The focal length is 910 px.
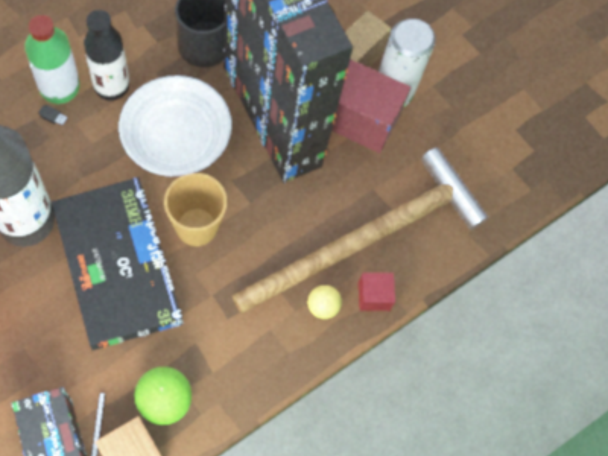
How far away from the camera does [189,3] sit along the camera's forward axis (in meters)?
1.22

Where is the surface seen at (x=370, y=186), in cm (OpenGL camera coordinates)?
(8.4, 5.4, -120.2)

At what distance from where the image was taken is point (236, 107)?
1.23m

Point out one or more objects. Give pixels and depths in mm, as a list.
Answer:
- bottle (52, 61): 1114 mm
- box (53, 450): 970 mm

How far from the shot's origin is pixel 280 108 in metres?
1.07

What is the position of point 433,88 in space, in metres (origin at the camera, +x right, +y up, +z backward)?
(0.171, 0.185, -1.263)

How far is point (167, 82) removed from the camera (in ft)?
3.96

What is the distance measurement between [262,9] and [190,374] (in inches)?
16.99

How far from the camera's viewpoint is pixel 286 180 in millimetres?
1186

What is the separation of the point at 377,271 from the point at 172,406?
314 millimetres

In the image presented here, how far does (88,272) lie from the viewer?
3.594ft

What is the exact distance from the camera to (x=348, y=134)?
1.21 meters

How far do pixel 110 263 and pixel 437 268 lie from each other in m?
0.41

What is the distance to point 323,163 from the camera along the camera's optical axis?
1.19 metres
